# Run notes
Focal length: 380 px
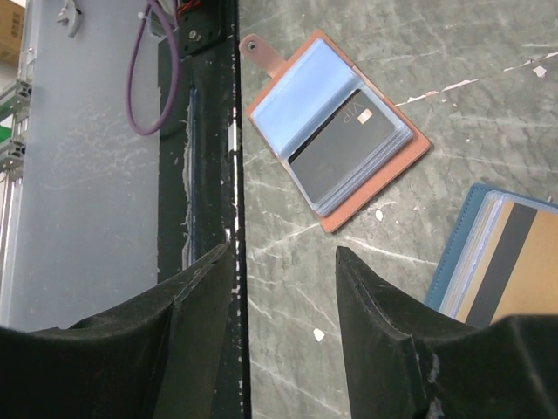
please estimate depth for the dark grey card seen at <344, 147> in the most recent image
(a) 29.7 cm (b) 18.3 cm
a

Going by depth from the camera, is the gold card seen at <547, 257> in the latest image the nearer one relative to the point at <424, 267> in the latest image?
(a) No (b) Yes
b

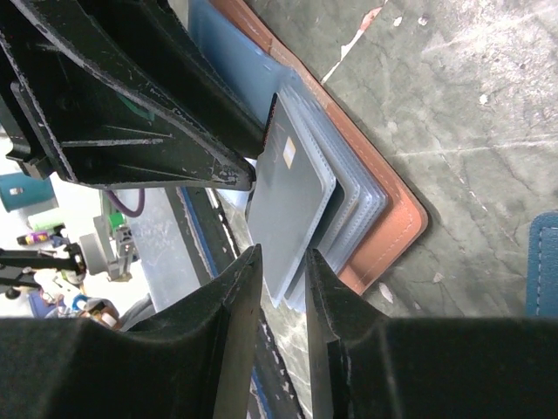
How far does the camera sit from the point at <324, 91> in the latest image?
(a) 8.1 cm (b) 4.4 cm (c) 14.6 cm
c

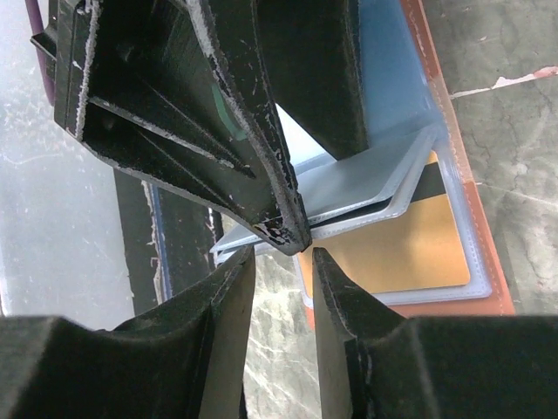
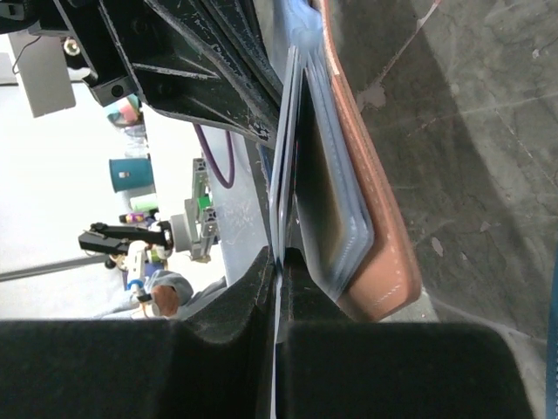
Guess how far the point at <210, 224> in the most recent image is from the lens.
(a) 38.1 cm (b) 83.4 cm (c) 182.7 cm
b

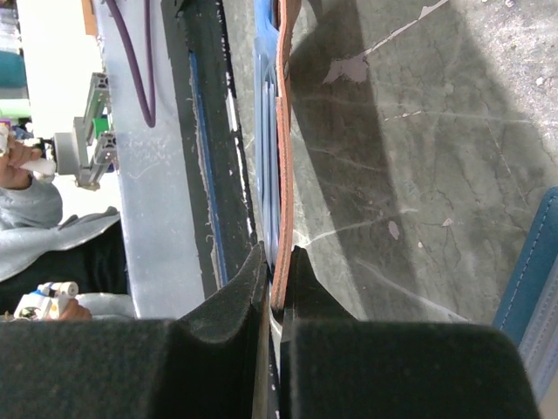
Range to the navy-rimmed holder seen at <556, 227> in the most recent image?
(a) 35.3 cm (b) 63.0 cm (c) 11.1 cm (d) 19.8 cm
c

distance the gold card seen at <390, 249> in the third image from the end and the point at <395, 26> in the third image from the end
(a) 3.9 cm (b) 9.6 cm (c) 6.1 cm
b

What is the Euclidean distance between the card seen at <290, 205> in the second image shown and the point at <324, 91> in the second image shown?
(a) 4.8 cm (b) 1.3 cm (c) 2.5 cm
a

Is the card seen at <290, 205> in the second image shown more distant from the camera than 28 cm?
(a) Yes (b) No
b

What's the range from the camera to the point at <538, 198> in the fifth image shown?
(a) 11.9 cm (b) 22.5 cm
a

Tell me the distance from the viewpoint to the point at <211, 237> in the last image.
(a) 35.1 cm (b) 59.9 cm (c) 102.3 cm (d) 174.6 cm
a

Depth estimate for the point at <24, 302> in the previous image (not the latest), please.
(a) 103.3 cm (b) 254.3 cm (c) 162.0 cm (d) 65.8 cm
b

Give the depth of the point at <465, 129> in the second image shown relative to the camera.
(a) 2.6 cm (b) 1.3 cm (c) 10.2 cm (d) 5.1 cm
c

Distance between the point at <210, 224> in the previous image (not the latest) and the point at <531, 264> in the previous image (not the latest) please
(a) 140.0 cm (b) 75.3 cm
b

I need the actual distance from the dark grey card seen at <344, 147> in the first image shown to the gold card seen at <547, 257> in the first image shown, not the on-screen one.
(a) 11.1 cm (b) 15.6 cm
b

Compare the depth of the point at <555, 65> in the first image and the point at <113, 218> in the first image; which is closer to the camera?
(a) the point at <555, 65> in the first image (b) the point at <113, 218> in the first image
a

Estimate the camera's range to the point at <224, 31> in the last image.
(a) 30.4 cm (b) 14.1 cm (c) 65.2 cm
a

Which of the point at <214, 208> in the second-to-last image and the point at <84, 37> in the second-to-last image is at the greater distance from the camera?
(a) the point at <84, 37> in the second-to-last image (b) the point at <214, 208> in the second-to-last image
b

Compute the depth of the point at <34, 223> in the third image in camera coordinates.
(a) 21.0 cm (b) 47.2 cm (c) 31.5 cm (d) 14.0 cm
b

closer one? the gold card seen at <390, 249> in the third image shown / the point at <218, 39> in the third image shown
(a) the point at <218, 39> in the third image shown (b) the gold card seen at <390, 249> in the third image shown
a

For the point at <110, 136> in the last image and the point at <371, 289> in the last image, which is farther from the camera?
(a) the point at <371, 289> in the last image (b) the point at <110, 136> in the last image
b

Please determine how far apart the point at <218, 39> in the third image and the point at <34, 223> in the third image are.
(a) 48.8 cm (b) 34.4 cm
a

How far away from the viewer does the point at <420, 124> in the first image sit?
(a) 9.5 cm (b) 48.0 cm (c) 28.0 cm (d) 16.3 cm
c

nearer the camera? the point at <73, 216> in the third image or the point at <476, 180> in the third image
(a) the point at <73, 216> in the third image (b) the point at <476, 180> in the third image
b

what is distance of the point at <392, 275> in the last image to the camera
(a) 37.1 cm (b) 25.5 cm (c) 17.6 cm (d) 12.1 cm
c

